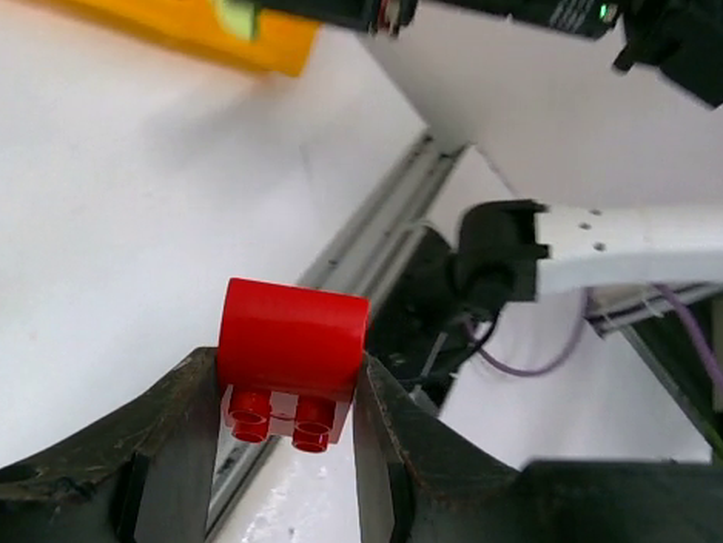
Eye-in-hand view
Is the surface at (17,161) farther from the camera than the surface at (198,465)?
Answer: yes
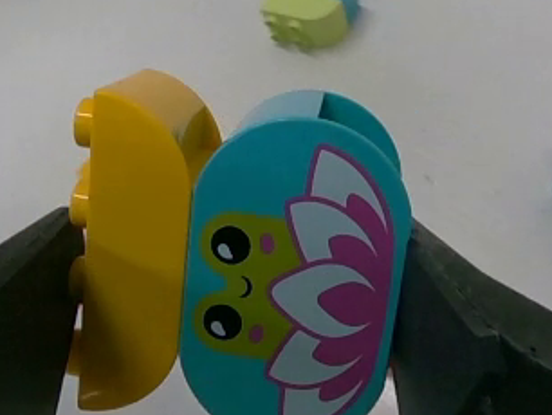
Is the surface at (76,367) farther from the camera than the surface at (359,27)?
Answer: no
